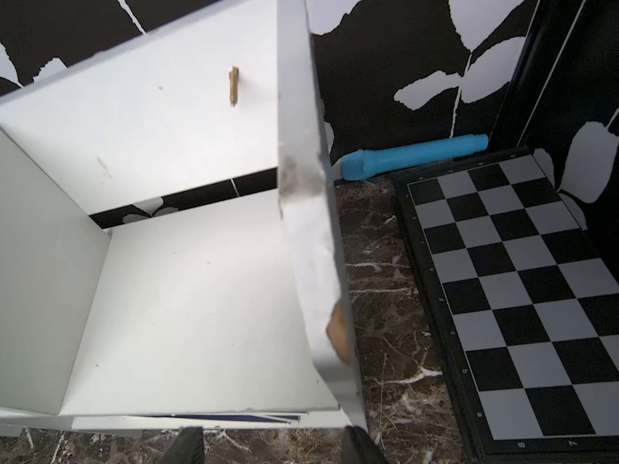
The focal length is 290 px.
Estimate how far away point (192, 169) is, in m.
0.208
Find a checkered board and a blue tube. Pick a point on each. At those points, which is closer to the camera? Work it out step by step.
Checkered board: pixel (568, 387), depth ≈ 28.1 cm
Blue tube: pixel (364, 162), depth ≈ 49.3 cm
Depths: 28.1 < 49.3
Closer: checkered board
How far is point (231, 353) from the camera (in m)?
0.177
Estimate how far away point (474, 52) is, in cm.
38.3
